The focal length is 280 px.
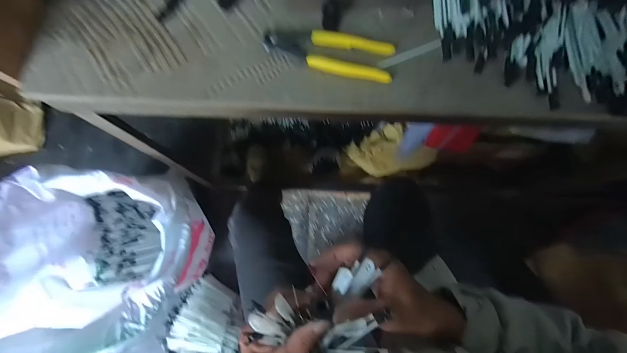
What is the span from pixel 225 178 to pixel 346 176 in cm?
45.9

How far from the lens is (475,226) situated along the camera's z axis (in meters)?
1.092

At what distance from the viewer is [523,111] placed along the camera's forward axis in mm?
348

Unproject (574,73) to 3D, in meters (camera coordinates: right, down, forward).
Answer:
(0.330, -0.131, 0.351)

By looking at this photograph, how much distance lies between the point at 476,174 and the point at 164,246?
43.53 inches

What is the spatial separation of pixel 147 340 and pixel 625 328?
4.739 ft

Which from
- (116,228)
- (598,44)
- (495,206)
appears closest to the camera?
(598,44)

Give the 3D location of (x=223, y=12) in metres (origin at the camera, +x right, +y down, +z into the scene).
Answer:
(-0.119, -0.218, 0.369)

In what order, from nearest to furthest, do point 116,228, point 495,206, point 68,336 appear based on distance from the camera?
1. point 68,336
2. point 116,228
3. point 495,206

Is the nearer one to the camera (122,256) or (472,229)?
(122,256)

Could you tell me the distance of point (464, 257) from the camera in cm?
109.6

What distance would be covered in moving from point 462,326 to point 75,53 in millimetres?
541

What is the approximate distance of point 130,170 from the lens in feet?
3.785

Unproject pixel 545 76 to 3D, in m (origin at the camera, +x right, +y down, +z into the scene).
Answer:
(0.286, -0.123, 0.341)

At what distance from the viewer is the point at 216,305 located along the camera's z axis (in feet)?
3.136

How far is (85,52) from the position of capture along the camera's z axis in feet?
1.146

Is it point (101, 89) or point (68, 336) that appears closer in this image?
point (101, 89)

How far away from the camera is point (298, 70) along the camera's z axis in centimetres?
34.9

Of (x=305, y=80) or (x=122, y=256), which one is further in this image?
(x=122, y=256)

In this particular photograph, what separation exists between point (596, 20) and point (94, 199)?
1214 mm

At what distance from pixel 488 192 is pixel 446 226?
8.09 inches

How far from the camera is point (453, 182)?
3.707 ft

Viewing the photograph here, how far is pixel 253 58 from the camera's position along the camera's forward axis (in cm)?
35.4
